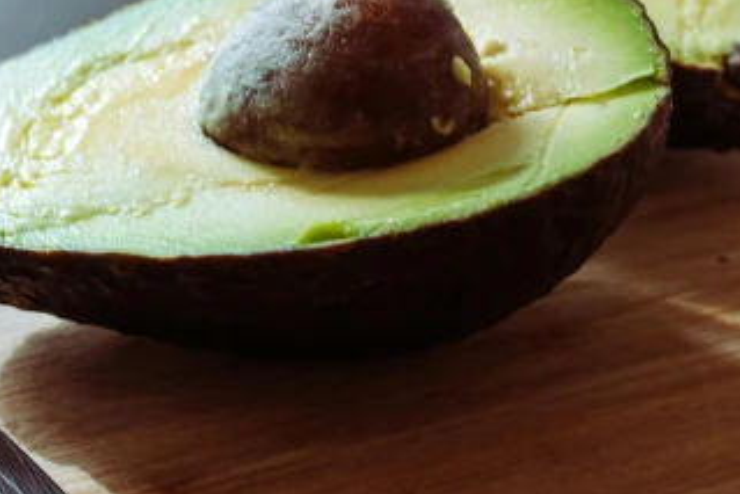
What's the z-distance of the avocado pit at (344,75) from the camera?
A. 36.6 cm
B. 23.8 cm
A. 36.6 cm
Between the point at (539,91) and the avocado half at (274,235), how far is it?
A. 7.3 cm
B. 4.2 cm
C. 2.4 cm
B. 4.2 cm
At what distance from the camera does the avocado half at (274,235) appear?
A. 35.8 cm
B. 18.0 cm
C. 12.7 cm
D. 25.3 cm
A. 35.8 cm
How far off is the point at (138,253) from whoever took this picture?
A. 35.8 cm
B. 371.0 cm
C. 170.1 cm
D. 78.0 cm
A. 35.8 cm
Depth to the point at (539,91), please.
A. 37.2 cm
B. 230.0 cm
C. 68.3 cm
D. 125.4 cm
A. 37.2 cm
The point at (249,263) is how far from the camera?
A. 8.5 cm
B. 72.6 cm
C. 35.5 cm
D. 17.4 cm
C. 35.5 cm
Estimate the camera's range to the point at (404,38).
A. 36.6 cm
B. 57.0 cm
A. 36.6 cm
